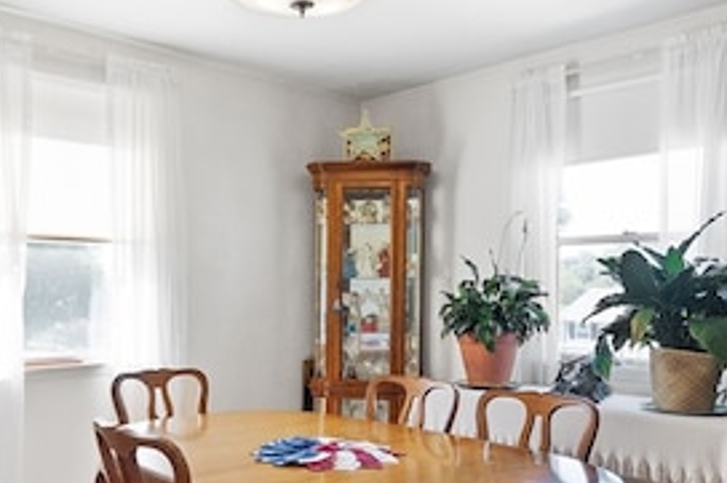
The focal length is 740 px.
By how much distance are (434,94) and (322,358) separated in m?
1.75

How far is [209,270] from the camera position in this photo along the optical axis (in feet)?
13.5

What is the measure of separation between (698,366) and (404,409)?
117cm

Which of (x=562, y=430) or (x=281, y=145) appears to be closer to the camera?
(x=562, y=430)

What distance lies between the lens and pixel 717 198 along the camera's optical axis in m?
3.38

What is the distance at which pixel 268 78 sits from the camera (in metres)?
4.44

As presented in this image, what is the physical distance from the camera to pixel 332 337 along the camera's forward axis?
4309 mm

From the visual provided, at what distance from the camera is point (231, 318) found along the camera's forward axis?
13.7 ft

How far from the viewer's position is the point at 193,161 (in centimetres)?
406

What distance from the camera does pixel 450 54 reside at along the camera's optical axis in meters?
4.10

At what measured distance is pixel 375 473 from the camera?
80.5 inches

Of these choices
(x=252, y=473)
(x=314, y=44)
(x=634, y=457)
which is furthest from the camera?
(x=314, y=44)

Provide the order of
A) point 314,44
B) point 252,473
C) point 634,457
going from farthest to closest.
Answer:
point 314,44, point 634,457, point 252,473

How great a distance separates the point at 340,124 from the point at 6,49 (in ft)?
7.10

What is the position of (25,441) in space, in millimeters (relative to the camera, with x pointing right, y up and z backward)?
(-1610, -953, -3306)

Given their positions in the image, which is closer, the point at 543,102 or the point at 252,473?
the point at 252,473

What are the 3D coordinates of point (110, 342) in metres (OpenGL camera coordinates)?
(-1.29, -0.52, -3.60)

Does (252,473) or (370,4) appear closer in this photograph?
(252,473)

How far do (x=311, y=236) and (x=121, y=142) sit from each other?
1384 mm

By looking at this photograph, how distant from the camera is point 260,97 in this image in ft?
14.5

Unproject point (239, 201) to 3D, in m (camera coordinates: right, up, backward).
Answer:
(-0.74, 0.22, -4.26)

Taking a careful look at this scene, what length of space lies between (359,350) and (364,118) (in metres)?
1.52

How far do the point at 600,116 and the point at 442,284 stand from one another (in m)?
1.28
